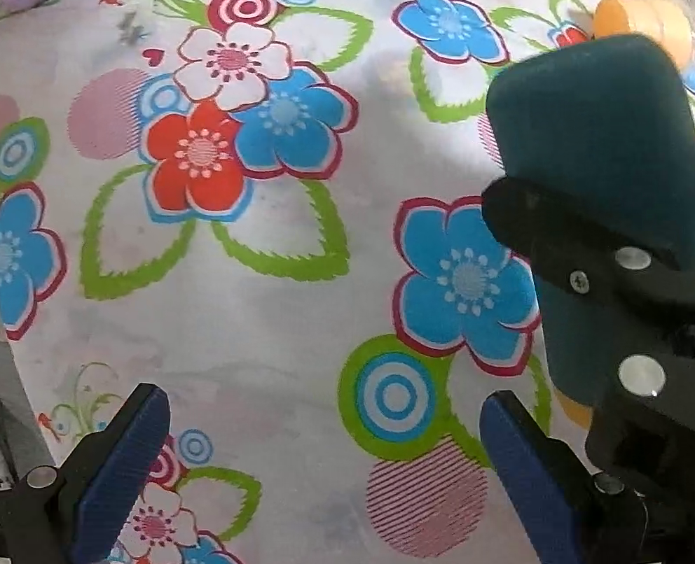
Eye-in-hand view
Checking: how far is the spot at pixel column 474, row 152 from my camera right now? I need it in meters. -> 0.226 meters, roughly.
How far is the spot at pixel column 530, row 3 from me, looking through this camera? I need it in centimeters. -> 27.7 centimeters from the camera.
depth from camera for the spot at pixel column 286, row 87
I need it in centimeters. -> About 22.4 centimeters.
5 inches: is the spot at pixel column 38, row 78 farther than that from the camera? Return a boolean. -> true
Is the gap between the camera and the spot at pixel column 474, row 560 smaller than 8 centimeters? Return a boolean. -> false
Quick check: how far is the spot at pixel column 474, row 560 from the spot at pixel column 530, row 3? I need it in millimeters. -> roughly 389 millimeters
